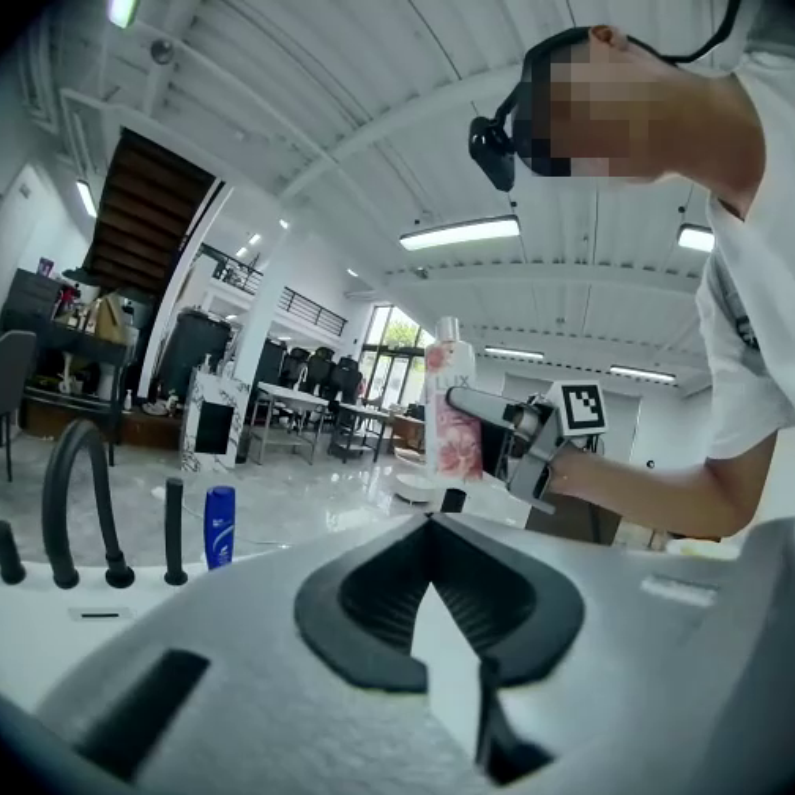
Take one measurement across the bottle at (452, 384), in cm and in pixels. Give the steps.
Actual size ~ 20.8 cm
Endpoints: (451, 317), (454, 478)
Size in pixels = sqrt((454 - 451)**2 + (478 - 317)**2) = 161 px
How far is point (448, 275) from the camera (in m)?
2.86
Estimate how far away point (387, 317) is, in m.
5.40
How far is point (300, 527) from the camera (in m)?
1.44
